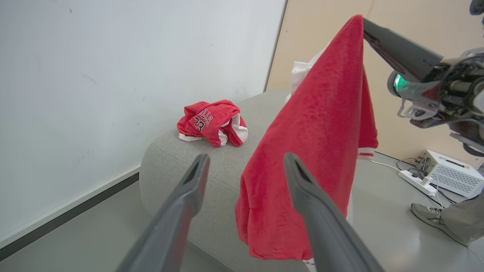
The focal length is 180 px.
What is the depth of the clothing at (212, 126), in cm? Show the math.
Physical size ≈ 10.5 cm
Edge pixels: (211, 103), (213, 146)
Size in pixels = √((213 - 211)² + (146 - 103)²) = 43 px
Distance from the camera = focal length · physical size / size in pixels = 180 · 10.5 / 43 = 44.0 cm
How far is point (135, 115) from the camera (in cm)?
66.3
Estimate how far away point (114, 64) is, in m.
0.53
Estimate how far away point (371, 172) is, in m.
1.21
